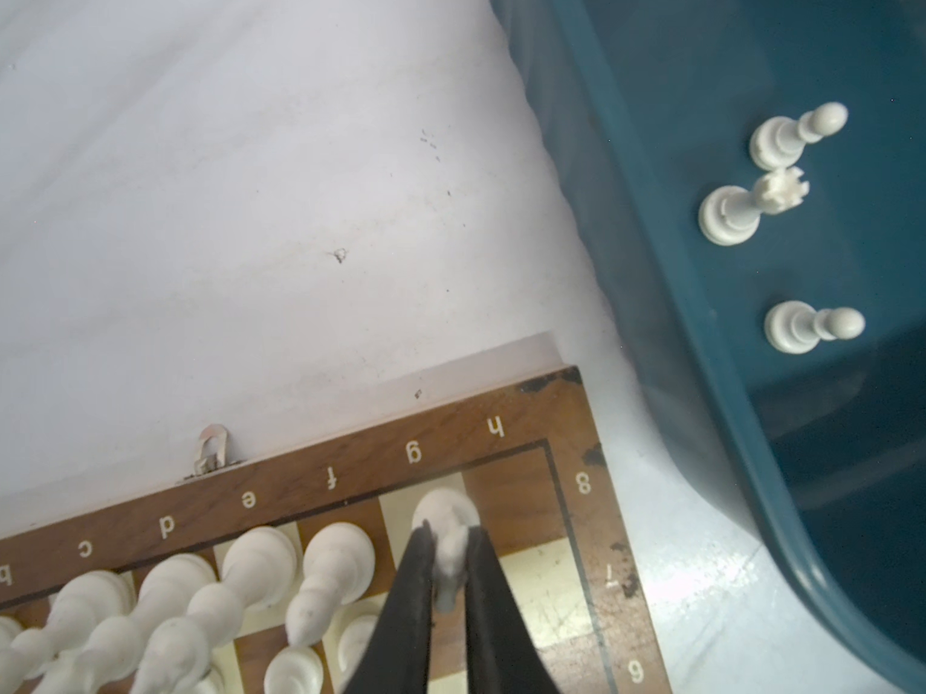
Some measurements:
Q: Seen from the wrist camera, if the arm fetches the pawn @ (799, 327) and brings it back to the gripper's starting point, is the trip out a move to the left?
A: no
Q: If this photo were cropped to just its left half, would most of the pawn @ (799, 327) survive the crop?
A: no
